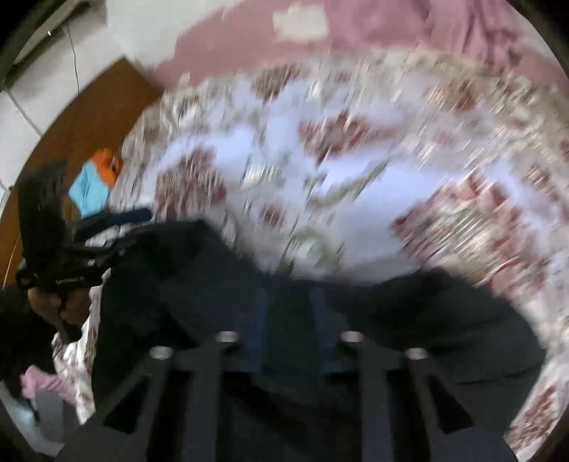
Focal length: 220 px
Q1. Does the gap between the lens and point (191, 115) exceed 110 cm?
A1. No

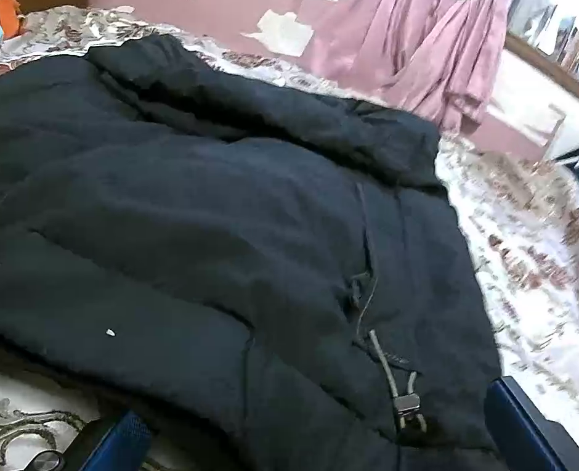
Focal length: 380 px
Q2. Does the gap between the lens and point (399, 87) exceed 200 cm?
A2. No

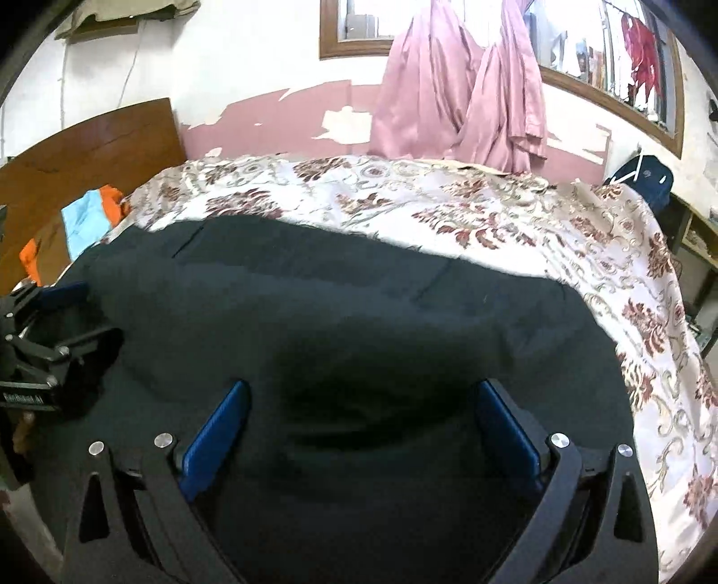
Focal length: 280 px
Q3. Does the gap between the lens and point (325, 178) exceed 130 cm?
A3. No

